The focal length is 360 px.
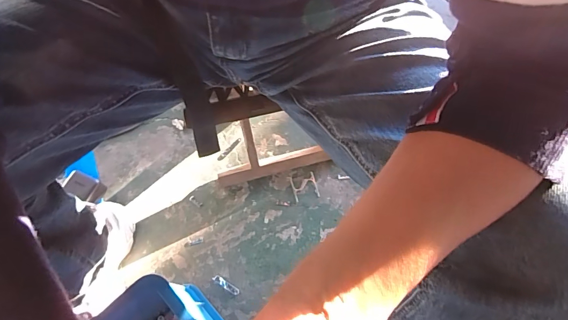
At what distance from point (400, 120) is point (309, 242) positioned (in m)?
0.432

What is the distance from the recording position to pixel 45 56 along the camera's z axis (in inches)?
11.38

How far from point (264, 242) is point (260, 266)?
0.043m

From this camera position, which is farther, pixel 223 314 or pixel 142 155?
pixel 142 155

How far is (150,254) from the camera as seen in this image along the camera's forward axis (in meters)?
0.648

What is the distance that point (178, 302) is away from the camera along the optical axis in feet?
1.414

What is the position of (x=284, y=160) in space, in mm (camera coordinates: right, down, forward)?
(2, 1, 711)

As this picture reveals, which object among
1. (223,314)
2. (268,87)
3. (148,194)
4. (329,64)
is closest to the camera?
(329,64)

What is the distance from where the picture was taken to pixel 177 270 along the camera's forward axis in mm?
644

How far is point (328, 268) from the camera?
7.49 inches

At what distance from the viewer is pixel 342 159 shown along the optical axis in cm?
35.1

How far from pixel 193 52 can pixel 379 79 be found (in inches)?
7.78

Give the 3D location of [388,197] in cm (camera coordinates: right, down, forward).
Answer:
(5.9, 2.1, 20.0)

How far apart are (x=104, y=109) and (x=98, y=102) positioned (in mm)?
11

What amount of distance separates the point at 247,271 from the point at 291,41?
44.1 centimetres

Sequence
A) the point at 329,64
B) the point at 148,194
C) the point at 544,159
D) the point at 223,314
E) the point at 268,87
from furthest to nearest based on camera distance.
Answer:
the point at 148,194 > the point at 223,314 > the point at 268,87 > the point at 329,64 > the point at 544,159

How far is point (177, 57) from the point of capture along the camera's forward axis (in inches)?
14.59

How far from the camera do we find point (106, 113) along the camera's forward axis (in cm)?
34.3

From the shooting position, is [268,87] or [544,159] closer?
[544,159]

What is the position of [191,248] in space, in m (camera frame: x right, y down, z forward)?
(-0.170, 0.164, 0.659)

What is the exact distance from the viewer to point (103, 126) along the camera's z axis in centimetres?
35.4

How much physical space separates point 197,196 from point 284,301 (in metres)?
0.534

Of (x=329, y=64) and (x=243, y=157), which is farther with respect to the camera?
(x=243, y=157)
